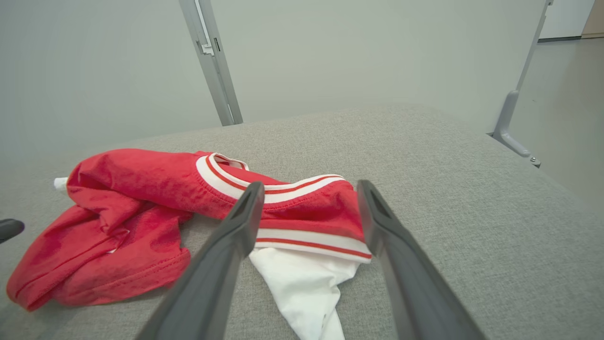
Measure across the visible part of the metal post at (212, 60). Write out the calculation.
True span ≈ 7.4 cm
Edges: (200, 64), (225, 57)
Apparent span = √((225 - 200)² + (64 - 57)²) = 26 px
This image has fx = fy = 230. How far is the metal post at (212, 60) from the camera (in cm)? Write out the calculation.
Distance = focal length · true span / apparent span = 230 · 7.4 / 26 = 65.5 cm
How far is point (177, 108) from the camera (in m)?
0.742
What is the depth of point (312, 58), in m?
0.700
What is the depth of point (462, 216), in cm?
22.0
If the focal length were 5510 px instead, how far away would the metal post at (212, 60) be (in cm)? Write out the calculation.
Distance = focal length · true span / apparent span = 5510 · 7.4 / 26 = 1568.2 cm
